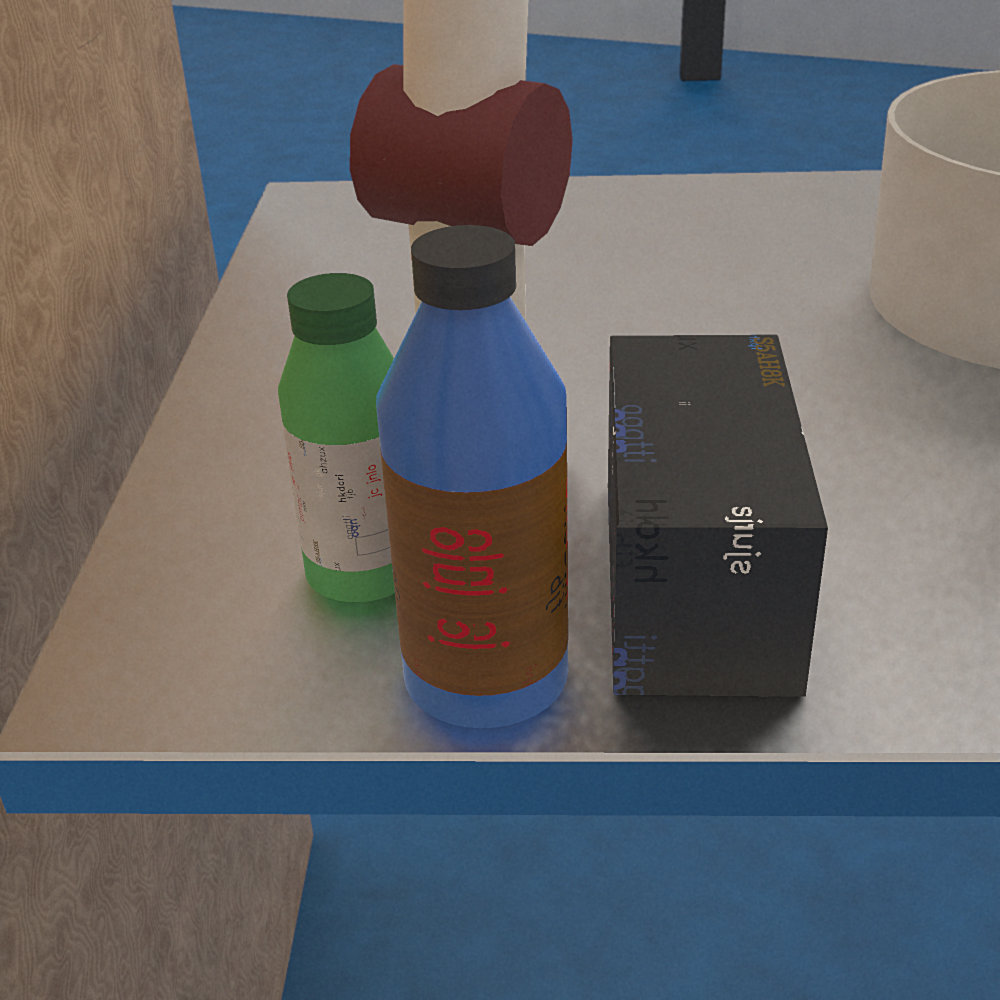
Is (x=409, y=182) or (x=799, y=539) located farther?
(x=409, y=182)

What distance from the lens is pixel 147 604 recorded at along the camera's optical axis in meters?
0.51

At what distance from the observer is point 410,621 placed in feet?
1.42

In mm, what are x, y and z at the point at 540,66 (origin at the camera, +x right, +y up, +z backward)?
(100, 1070, -3245)

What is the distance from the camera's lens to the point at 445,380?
14.96 inches

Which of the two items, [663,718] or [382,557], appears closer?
[663,718]

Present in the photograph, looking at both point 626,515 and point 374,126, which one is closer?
point 626,515

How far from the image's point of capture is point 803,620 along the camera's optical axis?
17.04 inches

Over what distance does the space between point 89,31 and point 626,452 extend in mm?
407

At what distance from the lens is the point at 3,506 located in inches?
22.32

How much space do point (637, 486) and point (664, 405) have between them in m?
0.05

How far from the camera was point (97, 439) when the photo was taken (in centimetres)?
68.2

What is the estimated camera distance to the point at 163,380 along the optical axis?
2.609ft

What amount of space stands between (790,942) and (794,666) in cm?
78.0

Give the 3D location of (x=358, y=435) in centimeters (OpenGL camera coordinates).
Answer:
(-5.0, 2.3, -46.3)

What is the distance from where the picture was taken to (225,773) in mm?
444

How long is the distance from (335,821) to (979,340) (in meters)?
0.84
